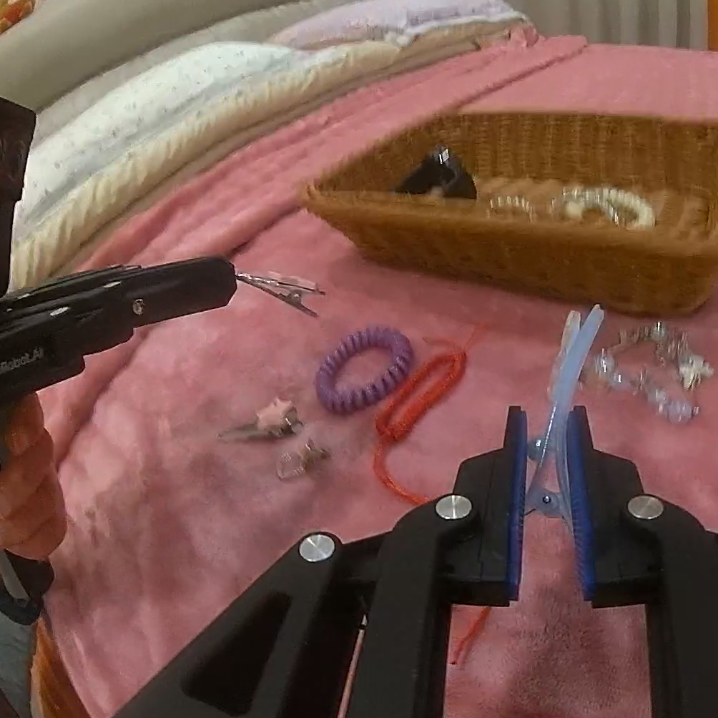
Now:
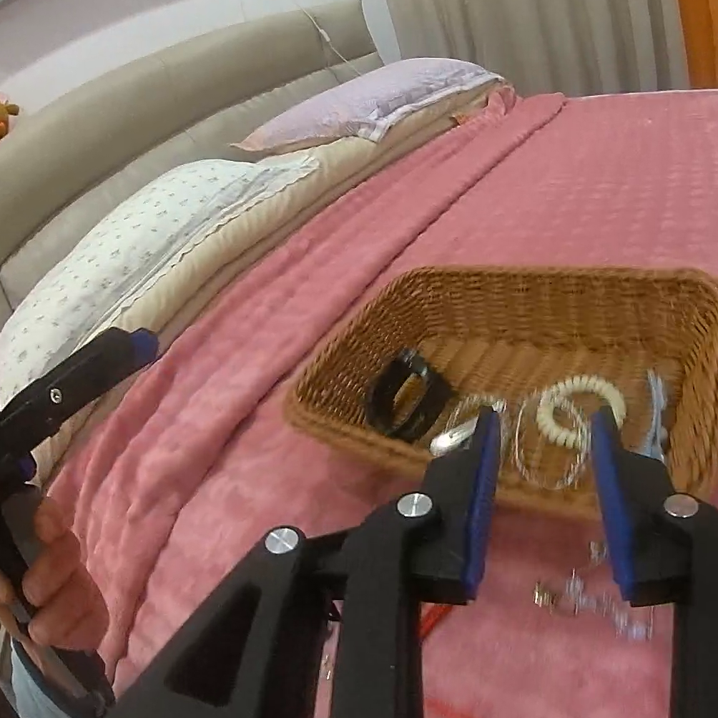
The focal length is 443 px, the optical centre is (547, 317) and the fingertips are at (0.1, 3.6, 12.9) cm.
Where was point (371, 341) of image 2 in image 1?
[395, 162]
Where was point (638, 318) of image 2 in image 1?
[664, 159]
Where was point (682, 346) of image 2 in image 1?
[706, 187]
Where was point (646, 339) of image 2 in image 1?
[671, 179]
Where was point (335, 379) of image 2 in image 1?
[356, 184]
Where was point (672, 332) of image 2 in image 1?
[697, 174]
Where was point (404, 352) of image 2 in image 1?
[437, 152]
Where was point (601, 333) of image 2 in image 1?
[626, 172]
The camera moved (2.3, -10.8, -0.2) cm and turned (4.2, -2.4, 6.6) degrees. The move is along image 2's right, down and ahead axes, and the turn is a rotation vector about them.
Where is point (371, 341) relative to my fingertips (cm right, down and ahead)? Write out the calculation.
Same point in image 1: (395, 162)
Lens distortion: too large to triangulate
Estimated depth ≈ 34.6 cm
Right of the camera ≈ -14.6 cm
Down from the camera ≈ 2.0 cm
From the fingertips = (right, down, depth) - fingertips = (-14.6, 2.0, 34.6) - (0.1, 3.6, 12.9) = (-14.7, -1.6, 21.7) cm
Between the fingers? no
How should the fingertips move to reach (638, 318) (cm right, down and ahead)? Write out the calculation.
Same point in image 1: (664, 159)
Lens distortion: too large to triangulate
Estimated depth ≈ 31.6 cm
Right of the camera = (x - centre x) × depth / focal length = (638 - 547) × 31.6 / 443 = 6.5 cm
Down from the camera = (y - centre y) × depth / focal length = (318 - 317) × 31.6 / 443 = 0.1 cm
From the fingertips = (right, down, depth) - fingertips = (6.5, 0.1, 31.6) - (0.1, 3.6, 12.9) = (6.4, -3.5, 18.7) cm
Between the fingers? no
